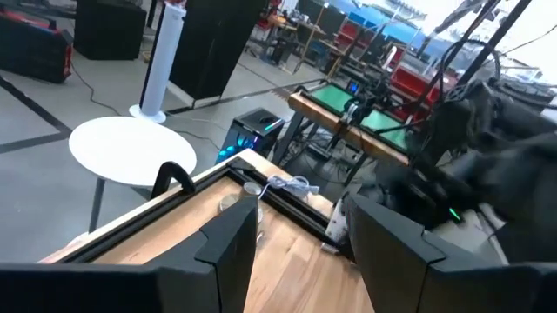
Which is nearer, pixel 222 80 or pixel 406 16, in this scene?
pixel 222 80

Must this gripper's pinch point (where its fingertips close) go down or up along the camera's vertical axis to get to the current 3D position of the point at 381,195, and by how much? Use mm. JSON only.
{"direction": "down", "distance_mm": 29}

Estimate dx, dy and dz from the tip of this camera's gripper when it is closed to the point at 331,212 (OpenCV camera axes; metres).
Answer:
(0.129, 0.128, 0.663)

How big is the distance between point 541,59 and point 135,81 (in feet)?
17.505

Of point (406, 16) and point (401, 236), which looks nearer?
point (401, 236)

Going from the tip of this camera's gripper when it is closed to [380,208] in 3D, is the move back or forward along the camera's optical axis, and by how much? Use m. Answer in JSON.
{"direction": "back", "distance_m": 0.018}

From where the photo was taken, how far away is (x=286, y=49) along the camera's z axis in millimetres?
5867

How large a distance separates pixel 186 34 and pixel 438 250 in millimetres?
3300

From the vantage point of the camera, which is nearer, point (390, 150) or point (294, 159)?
point (390, 150)

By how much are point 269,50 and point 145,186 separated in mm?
5581

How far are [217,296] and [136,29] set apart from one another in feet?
12.629

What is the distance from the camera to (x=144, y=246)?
18.10 inches

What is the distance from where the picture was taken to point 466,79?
1.404 m

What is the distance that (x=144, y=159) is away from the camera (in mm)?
955

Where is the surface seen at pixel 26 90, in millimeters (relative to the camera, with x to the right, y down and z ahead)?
(-1933, -518, 2125)

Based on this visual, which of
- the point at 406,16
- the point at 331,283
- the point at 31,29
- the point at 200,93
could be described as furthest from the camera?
the point at 406,16

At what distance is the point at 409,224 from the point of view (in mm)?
79

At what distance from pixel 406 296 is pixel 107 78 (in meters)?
3.355

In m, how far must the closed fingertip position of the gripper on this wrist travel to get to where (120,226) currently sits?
0.445

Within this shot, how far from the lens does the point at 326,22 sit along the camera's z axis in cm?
543.0

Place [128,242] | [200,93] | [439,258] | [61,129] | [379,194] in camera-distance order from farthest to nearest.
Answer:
[200,93] > [61,129] > [128,242] > [379,194] > [439,258]

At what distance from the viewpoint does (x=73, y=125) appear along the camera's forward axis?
203.3 centimetres

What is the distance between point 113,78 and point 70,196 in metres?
1.753

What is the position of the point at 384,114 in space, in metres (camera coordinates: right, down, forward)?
(0.844, -0.361, 2.283)

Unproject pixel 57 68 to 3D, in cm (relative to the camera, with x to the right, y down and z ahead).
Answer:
(-185.9, -75.7, 232.9)

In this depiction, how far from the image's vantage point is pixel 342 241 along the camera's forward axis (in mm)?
661

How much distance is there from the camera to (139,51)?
3409 millimetres
